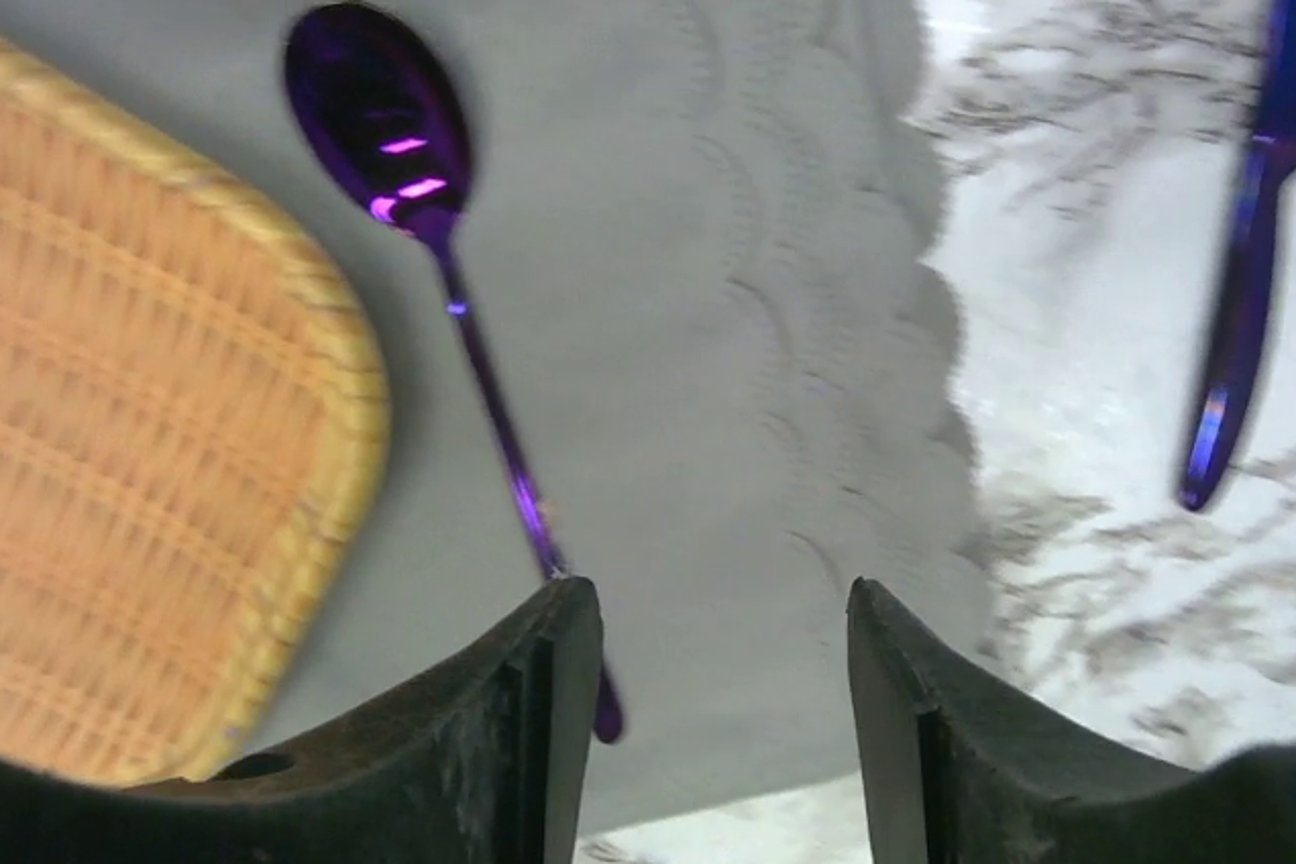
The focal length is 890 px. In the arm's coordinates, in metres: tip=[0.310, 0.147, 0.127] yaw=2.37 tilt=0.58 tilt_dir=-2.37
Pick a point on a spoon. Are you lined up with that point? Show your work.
Spoon: at (371, 96)
Spot straight below the gripper: (729, 447)
Gap right in the image ~ -0.081 m
Gap up in the image ~ 0.090 m
Image right, in the arm's axes = (cos(yaw), sin(yaw)) = (cos(2.37), sin(2.37)) = (-0.717, 0.697)
Image up, in the arm's axes = (-sin(yaw), cos(yaw)) = (-0.697, -0.717)
Move = gap right * image right + gap up * image up = -0.081 * (-0.717, 0.697) + 0.090 * (-0.697, -0.717) = (-0.005, -0.121) m
Goal = tip + move = (0.310, 0.147) + (-0.005, -0.121) = (0.305, 0.026) m
Distance to move = sqrt((-0.005)**2 + (-0.121)**2) = 0.121 m
Lined up (within 0.02 m)? 0.121 >= 0.02, so no
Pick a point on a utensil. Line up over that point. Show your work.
Utensil: at (1231, 392)
Spot straight below the gripper: (729, 447)
Gap right in the image ~ 0.146 m
Gap up in the image ~ 0.012 m
Image right, in the arm's axes = (cos(yaw), sin(yaw)) = (cos(2.37), sin(2.37)) = (-0.717, 0.697)
Image up, in the arm's axes = (-sin(yaw), cos(yaw)) = (-0.697, -0.717)
Move = gap right * image right + gap up * image up = 0.146 * (-0.717, 0.697) + 0.012 * (-0.697, -0.717) = (-0.113, 0.093) m
Goal = tip + move = (0.310, 0.147) + (-0.113, 0.093) = (0.197, 0.240) m
Distance to move = sqrt((-0.113)**2 + 0.093**2) = 0.146 m
Lined up before moving (within 0.02 m)? 0.146 >= 0.02, so no
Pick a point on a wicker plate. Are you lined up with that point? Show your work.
Wicker plate: at (139, 392)
Spot straight below the gripper: (729, 447)
Gap right in the image ~ -0.155 m
Gap up in the image ~ 0.021 m
Image right, in the arm's axes = (cos(yaw), sin(yaw)) = (cos(2.37), sin(2.37)) = (-0.717, 0.697)
Image up, in the arm's axes = (-sin(yaw), cos(yaw)) = (-0.697, -0.717)
Move = gap right * image right + gap up * image up = -0.155 * (-0.717, 0.697) + 0.021 * (-0.697, -0.717) = (0.096, -0.123) m
Goal = tip + move = (0.310, 0.147) + (0.096, -0.123) = (0.406, 0.024) m
Distance to move = sqrt(0.096**2 + (-0.123)**2) = 0.156 m
Lined up (within 0.02 m)? 0.156 >= 0.02, so no
